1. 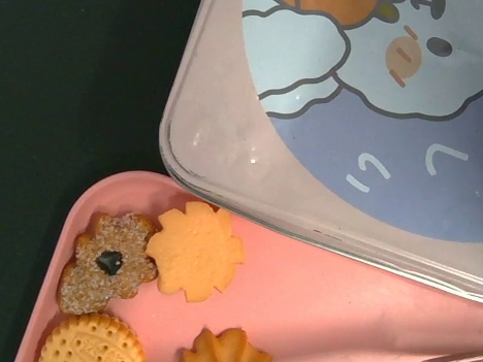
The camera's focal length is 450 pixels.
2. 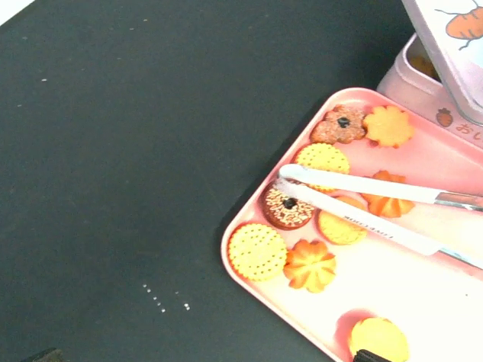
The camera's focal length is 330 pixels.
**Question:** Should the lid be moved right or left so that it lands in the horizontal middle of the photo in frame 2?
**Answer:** left

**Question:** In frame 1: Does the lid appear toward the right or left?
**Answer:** right

